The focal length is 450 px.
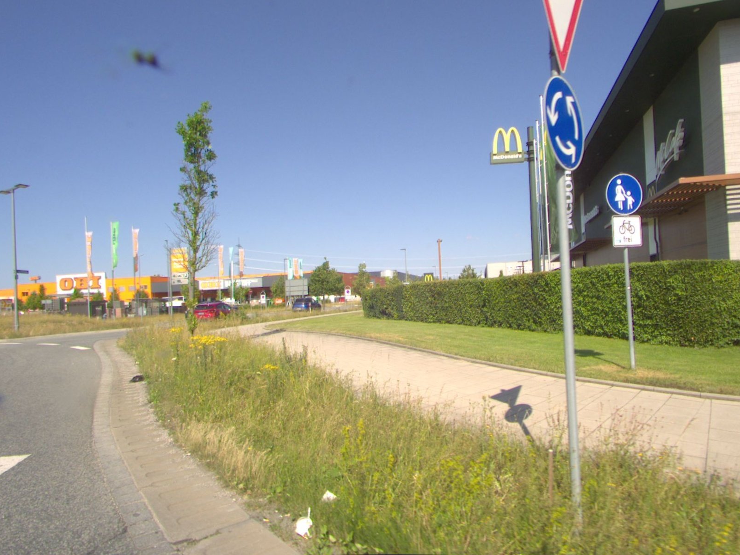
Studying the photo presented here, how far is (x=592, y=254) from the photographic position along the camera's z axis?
114 feet

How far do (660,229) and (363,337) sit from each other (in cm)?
1463

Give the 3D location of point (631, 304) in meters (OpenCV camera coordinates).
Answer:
(5.82, 0.57, 9.81)

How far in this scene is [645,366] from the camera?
7115 millimetres

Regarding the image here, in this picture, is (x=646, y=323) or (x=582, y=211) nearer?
(x=646, y=323)

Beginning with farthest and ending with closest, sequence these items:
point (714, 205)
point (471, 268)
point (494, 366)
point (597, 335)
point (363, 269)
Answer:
point (471, 268) → point (363, 269) → point (714, 205) → point (597, 335) → point (494, 366)

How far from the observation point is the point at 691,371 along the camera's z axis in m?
6.64

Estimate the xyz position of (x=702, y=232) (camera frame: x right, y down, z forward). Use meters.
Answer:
(11.39, -1.47, 15.03)

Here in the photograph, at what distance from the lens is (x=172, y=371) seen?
8.50 m

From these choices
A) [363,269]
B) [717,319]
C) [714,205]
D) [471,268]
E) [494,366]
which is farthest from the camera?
[471,268]

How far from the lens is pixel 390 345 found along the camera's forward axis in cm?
1136

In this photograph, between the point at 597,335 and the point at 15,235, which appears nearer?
the point at 597,335

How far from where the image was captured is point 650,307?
944cm

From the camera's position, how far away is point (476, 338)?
11.8 m

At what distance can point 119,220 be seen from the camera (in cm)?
4603

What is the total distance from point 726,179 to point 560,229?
909 centimetres

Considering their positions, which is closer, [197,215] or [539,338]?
[539,338]

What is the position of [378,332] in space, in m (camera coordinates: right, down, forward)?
(0.29, 1.64, 14.03)

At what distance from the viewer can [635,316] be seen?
385 inches

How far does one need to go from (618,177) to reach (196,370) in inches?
279

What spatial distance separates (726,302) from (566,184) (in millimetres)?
13432

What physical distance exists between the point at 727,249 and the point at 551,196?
349 inches

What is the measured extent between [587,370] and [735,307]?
3983 millimetres
